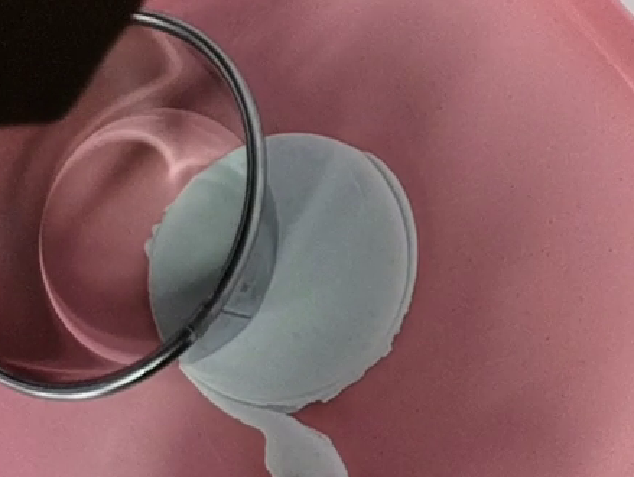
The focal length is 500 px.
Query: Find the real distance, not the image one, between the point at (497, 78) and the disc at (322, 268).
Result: around 6.1 centimeters
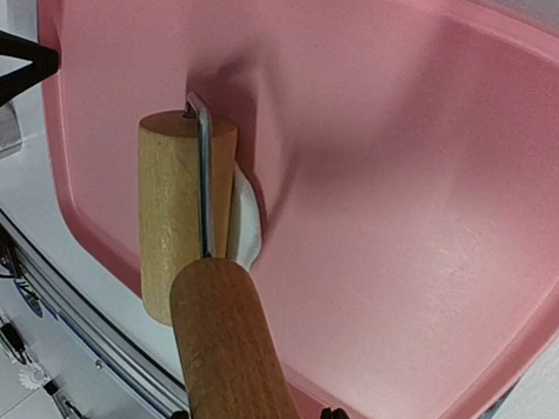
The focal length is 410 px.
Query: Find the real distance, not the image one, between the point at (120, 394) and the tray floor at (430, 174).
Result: around 46.7 centimeters
